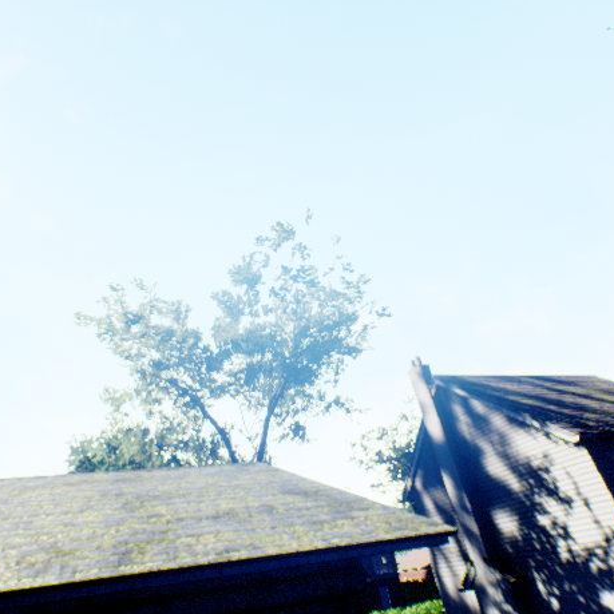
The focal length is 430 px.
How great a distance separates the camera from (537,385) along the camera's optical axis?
22.0m

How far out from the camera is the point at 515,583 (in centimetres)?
1715

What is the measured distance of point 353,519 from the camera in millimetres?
5557

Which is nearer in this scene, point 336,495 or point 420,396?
point 336,495

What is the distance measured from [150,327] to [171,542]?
24742 mm

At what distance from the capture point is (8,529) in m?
5.06

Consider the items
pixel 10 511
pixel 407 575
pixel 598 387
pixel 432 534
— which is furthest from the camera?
pixel 407 575

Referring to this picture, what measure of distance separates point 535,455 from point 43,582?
17595mm

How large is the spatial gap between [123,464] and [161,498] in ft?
221

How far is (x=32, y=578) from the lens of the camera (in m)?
3.59

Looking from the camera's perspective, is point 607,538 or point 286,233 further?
point 286,233

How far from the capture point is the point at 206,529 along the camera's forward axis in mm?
5108

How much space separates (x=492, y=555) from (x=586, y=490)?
16.8ft

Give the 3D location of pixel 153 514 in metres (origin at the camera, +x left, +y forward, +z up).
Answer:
(2.09, 5.79, -2.74)

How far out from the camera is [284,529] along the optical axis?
202 inches

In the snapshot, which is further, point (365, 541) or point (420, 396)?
point (420, 396)

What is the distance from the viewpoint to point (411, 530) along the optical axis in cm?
510

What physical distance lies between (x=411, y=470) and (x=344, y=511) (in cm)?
1853

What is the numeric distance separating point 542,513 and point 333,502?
13.9 m

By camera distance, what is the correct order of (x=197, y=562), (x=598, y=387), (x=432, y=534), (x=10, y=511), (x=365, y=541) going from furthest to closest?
(x=598, y=387), (x=10, y=511), (x=432, y=534), (x=365, y=541), (x=197, y=562)

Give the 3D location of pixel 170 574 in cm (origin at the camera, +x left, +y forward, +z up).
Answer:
(125, 395, -237)

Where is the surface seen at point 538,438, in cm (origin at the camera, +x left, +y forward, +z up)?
(-838, 1721, -470)

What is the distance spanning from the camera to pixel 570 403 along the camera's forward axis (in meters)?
19.4
